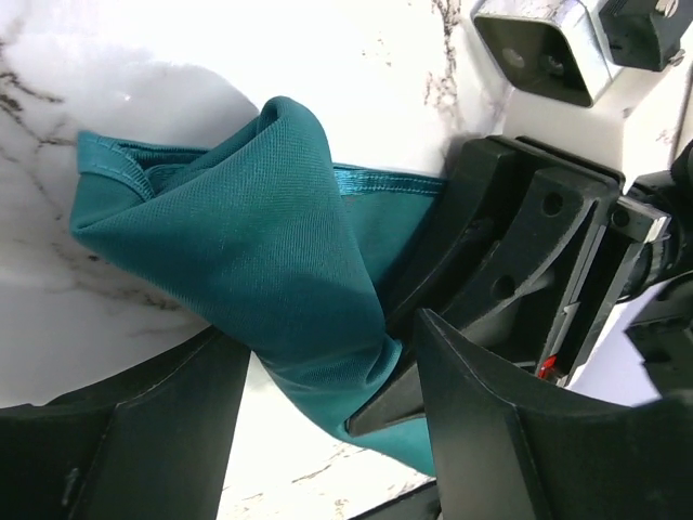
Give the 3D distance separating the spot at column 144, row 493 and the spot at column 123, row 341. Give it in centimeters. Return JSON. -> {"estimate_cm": 6.2}
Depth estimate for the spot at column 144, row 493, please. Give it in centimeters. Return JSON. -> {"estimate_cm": 7.4}
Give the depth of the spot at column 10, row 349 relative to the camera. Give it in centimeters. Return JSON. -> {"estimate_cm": 10.5}
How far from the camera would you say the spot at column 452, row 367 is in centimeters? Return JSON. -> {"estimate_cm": 9.5}
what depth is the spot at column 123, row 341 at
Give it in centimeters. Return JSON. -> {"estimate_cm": 12.5}
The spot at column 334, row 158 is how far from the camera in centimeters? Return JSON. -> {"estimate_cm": 14.3}
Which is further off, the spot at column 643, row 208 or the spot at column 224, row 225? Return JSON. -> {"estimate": "spot at column 643, row 208"}
